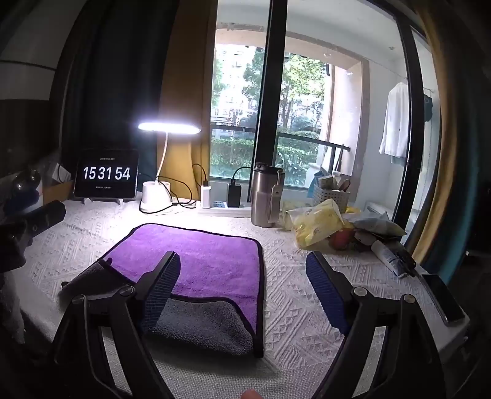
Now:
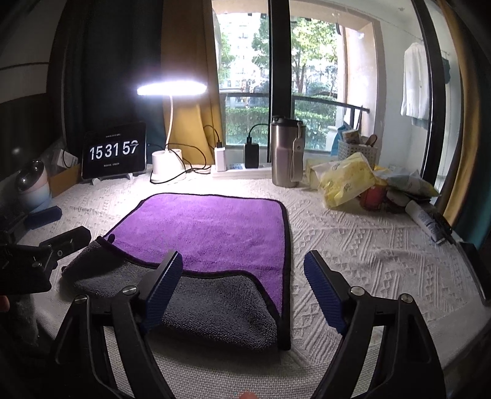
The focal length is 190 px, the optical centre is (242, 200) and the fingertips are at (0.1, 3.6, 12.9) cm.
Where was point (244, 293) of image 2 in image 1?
[226, 314]
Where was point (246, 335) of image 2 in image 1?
[229, 345]
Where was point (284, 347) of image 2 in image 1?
[258, 355]
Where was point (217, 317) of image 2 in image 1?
[206, 332]
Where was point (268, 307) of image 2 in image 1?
[246, 326]
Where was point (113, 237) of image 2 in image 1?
[110, 261]
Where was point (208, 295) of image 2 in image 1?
[197, 315]
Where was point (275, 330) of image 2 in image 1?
[251, 341]
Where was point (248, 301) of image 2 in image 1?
[230, 320]
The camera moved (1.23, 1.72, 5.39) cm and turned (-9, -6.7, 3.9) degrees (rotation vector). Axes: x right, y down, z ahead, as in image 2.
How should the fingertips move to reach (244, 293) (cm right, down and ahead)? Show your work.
In image 1: (226, 314)
Lens distortion: too large to triangulate
Estimated depth: about 16.3 cm
Right of the camera: about 0.1 cm
Down from the camera: about 8.7 cm
From the fingertips = (right, down, depth) - fingertips = (0.1, 8.7, 16.3) - (0.1, 3.6, 12.9) = (0.0, 5.1, 3.4) cm
Between the fingers? no
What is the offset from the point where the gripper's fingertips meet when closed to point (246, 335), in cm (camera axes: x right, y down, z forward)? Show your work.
In image 1: (229, 345)
Lens distortion: too large to triangulate
Estimated depth: about 12.6 cm
Right of the camera: about 0.3 cm
Down from the camera: about 11.0 cm
From the fingertips = (right, down, depth) - fingertips = (0.3, 11.0, 12.6) - (0.1, 3.6, 12.9) = (0.2, 7.4, -0.3) cm
Between the fingers? no
